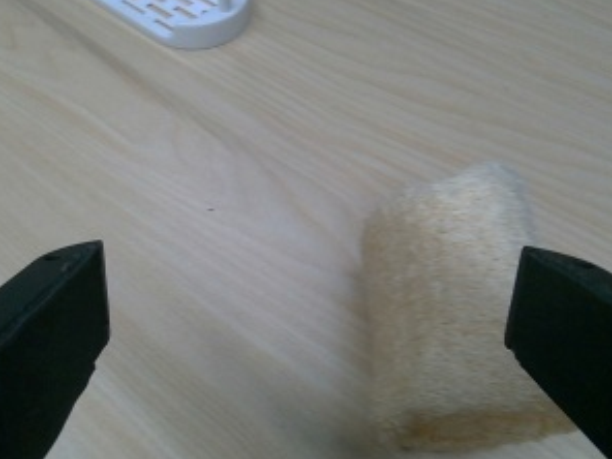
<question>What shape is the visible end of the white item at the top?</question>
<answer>Its visible end is rounded.</answer>
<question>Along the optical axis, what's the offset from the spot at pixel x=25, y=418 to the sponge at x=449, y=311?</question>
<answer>6.9 centimeters.</answer>
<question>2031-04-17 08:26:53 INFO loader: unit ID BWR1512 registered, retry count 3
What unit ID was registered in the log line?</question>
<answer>BWR1512</answer>
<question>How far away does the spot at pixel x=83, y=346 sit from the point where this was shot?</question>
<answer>7.7 centimeters.</answer>
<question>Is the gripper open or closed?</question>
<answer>It is open.</answer>
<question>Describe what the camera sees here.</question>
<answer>A tan, fibrous pad that looks like a loofah sponge lies on a light wood-grain surface, partly behind the right gripper finger. Part of a white plastic piece with slots shows at the top left. Two black gripper fingers come in from the left and right edges.</answer>
